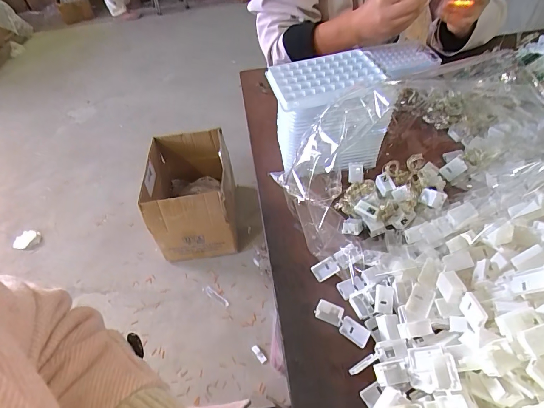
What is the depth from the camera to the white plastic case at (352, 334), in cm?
32.2
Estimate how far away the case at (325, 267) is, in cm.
37.5
